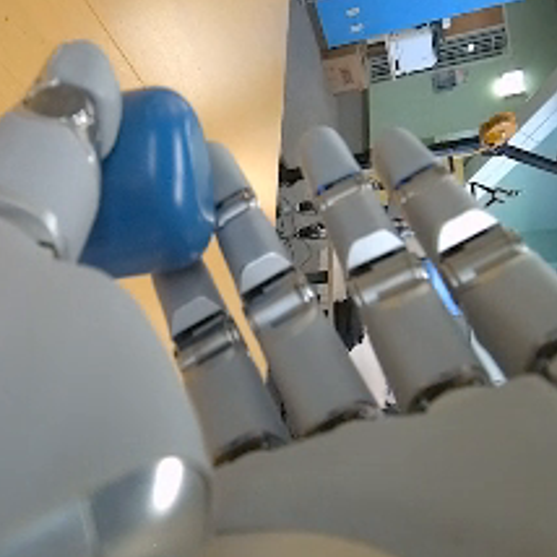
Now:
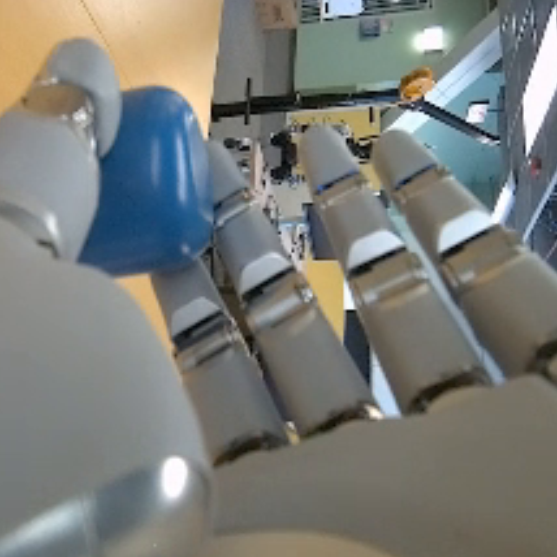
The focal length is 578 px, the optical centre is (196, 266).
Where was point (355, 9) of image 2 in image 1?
[427, 62]
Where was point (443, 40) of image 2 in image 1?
[525, 83]
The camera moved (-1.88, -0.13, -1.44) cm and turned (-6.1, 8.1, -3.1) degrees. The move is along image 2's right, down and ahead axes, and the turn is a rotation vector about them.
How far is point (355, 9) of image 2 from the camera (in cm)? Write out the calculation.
Match in image 1: (427, 62)
Lens distortion: small, but non-square pixels can throw off triangulation
Depth ≈ 555.5 cm
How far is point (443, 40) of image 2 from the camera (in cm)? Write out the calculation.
Match in image 1: (525, 83)
Lens distortion: small, but non-square pixels can throw off triangulation
Depth ≈ 539.3 cm
